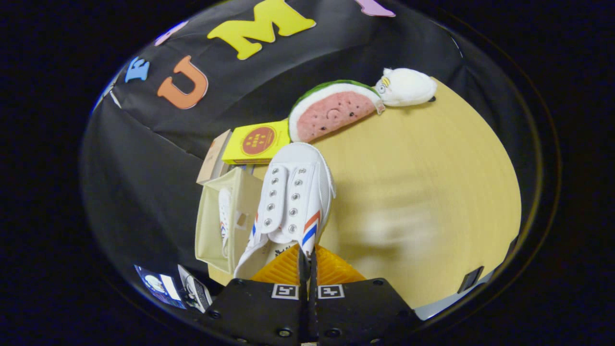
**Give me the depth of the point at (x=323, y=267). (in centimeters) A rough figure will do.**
10 cm

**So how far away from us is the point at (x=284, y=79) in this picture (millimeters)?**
512 mm

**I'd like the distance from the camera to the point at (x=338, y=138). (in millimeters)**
444 mm

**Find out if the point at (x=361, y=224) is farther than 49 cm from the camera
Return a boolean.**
False

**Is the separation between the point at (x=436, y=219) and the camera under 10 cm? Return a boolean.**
False

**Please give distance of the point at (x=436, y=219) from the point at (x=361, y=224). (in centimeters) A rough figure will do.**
16 cm

